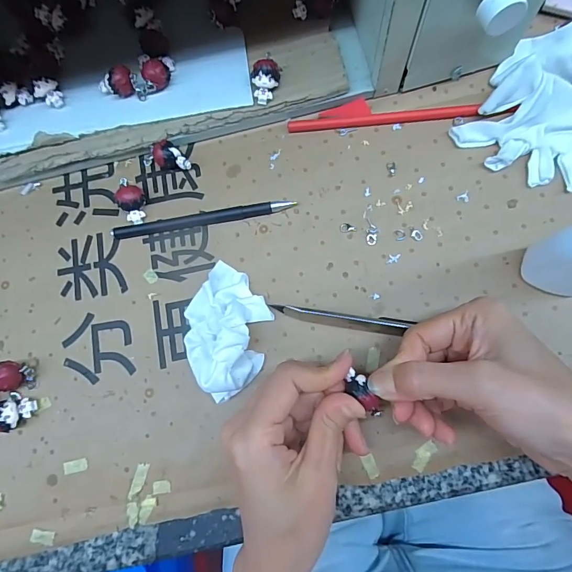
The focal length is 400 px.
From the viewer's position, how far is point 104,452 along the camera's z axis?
0.266 m

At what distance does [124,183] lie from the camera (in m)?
0.295

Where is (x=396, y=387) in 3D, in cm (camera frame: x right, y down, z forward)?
(5.9, 5.5, 21.2)

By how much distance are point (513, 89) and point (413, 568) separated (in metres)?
0.404

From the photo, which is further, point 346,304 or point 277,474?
point 346,304

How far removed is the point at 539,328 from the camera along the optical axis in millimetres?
262

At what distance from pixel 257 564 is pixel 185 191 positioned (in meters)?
0.248

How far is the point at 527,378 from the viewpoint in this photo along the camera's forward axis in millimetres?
186

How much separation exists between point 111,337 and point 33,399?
0.066 meters

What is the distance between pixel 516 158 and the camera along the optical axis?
0.926 ft

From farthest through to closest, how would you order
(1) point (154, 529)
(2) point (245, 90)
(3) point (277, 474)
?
(2) point (245, 90) → (1) point (154, 529) → (3) point (277, 474)

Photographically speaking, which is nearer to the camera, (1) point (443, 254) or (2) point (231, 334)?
(2) point (231, 334)

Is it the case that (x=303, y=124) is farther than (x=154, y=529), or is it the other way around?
(x=303, y=124)

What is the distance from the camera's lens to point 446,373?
19.3cm

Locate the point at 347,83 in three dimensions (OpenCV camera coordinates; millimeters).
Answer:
(46, -153, 298)

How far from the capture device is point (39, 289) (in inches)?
11.60

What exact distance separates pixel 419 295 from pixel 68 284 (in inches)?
10.09

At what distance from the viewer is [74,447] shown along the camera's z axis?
0.268m

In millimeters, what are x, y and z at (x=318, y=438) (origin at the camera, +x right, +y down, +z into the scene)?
(18, 82, 213)

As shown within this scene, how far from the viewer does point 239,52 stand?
30.9 cm

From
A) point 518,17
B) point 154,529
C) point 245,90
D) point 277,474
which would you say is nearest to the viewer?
point 277,474

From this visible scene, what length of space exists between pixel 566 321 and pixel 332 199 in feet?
0.585

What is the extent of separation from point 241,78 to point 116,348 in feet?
0.726
